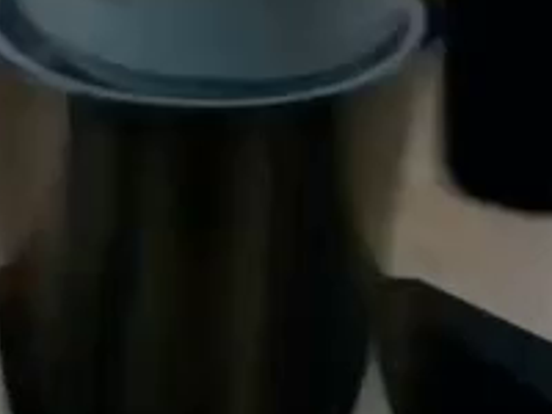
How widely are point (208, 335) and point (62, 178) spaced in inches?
0.89

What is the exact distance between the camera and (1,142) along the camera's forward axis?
83mm

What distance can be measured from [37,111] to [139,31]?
0.039 ft

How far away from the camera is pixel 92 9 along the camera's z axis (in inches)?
2.99

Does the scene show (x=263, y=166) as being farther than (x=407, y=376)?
No

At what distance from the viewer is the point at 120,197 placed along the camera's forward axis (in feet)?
0.265

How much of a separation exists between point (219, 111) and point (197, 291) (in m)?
0.020

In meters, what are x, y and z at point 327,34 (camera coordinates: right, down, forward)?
(0.004, -0.015, 0.080)

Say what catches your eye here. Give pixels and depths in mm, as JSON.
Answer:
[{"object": "brassy metal socket", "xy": [172, 291], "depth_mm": 87}]

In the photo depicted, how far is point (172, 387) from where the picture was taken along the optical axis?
0.313ft

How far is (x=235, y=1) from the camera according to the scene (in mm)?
74

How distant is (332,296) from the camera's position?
0.318ft

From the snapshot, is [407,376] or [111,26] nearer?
[111,26]

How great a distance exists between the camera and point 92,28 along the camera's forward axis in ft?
0.254

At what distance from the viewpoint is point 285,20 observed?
7.7 centimetres

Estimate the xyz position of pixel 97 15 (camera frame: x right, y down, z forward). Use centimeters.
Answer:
(-1.6, -1.7, 7.6)
